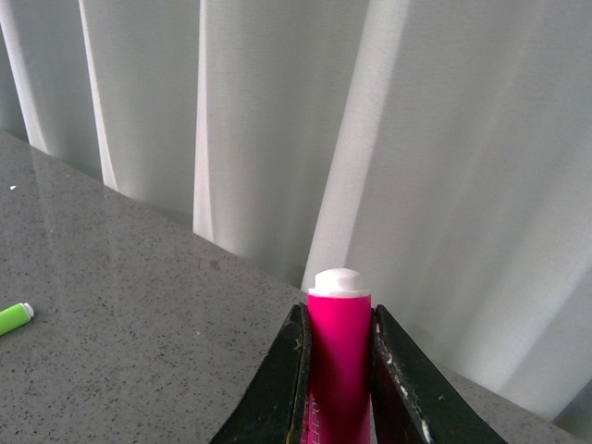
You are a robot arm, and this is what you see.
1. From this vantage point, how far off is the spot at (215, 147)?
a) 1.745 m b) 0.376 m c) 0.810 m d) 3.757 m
b
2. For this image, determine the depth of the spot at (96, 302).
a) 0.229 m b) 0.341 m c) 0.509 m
b
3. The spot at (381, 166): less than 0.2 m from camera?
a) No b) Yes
a
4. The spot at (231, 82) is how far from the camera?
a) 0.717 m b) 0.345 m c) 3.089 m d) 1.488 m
b
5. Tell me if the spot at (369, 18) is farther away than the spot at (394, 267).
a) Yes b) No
b
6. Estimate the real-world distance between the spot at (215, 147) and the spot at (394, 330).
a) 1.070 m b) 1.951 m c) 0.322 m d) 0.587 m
c
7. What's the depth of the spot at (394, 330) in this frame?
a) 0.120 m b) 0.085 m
b
